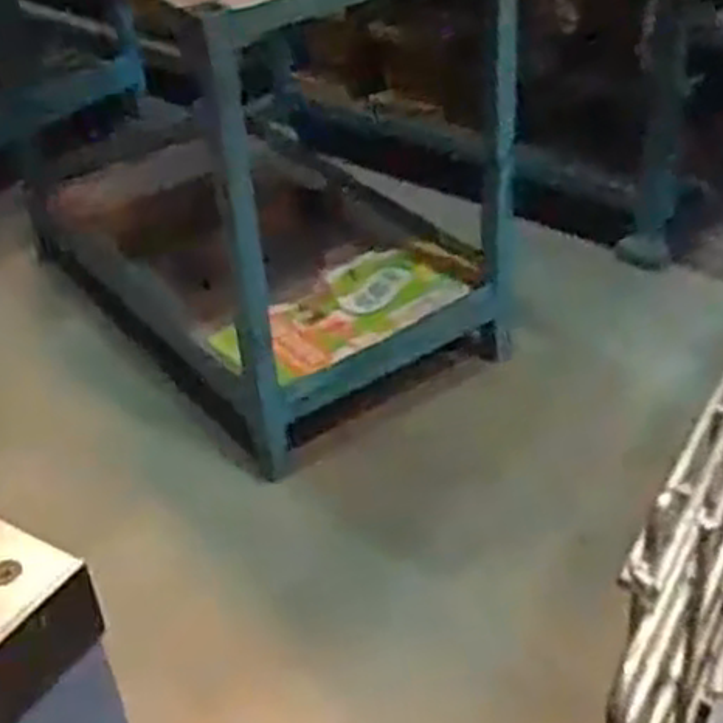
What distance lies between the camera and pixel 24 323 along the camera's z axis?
2.243 meters

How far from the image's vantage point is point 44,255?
7.356 feet

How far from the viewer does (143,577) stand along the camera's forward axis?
155.0 centimetres

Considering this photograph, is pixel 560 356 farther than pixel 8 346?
No

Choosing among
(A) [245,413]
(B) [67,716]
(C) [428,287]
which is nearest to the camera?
(B) [67,716]

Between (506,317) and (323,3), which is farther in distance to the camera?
(323,3)

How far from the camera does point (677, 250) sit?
1.974 m

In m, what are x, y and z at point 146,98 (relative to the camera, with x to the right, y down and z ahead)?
(-0.562, -0.688, 2.828)

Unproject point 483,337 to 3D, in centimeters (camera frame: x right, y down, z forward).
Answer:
(20.6, -4.1, 183.6)

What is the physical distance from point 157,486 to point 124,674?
643 mm

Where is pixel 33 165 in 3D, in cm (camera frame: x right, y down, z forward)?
(-66.3, -39.7, 219.6)

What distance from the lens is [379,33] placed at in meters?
2.425

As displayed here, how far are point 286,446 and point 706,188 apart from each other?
88.5 cm

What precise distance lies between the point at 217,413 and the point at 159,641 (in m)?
0.442

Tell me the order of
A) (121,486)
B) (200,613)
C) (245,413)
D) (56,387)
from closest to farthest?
(200,613) → (245,413) → (121,486) → (56,387)

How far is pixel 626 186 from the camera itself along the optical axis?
1.994 m

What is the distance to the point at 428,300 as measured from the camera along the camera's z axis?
179.4 cm

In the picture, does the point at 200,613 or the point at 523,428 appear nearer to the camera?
the point at 200,613

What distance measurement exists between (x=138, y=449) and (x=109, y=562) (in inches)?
22.16

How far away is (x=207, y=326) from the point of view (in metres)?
1.684

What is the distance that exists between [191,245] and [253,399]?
45.2 centimetres

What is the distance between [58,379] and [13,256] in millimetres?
272

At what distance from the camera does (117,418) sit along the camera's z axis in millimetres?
2180
